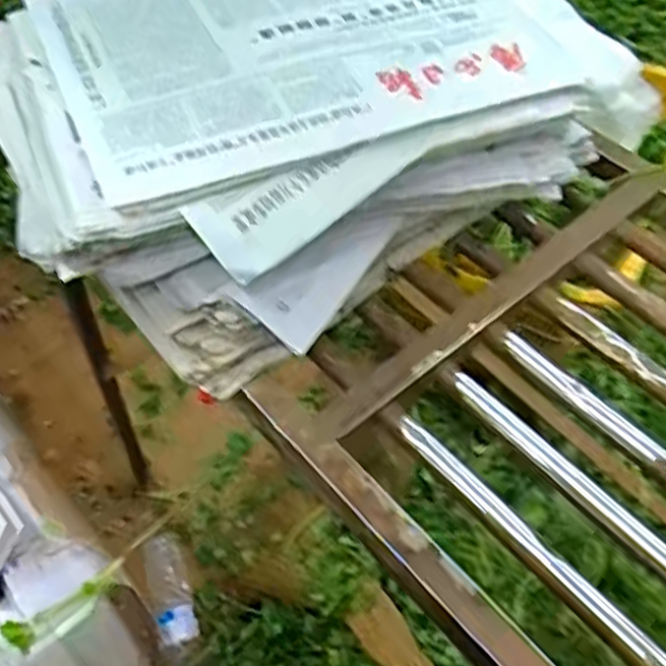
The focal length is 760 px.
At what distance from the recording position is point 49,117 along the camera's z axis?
530mm

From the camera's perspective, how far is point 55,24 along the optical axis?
0.587 meters

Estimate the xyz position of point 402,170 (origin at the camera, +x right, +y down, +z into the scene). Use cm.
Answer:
(5.2, -12.2, 56.8)

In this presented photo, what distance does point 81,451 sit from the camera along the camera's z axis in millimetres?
1356

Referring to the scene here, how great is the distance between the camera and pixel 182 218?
0.502 meters

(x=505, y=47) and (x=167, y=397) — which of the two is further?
(x=167, y=397)

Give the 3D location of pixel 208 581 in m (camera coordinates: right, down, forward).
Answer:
(-0.206, 0.405, 1.257)

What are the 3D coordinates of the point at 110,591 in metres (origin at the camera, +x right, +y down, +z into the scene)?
(-0.139, 0.160, 0.474)

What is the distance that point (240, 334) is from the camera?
1.785 ft

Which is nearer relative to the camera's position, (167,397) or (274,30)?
(274,30)

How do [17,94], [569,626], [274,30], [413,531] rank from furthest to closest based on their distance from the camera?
[569,626], [274,30], [17,94], [413,531]

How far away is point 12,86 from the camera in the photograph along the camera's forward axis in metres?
0.553

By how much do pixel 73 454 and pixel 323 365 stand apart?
36.67 inches

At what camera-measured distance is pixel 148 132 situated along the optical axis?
0.520m

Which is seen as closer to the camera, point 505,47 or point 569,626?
point 505,47

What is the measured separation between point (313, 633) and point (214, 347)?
2.465 feet

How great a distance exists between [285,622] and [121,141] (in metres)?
0.859

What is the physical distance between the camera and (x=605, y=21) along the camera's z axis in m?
2.413

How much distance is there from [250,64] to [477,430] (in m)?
1.060

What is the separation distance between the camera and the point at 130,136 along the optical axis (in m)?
0.520

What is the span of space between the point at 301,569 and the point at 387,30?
0.864 meters

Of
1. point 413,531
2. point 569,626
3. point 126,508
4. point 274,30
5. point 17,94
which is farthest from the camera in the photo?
point 126,508

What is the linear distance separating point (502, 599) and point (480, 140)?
84.6cm
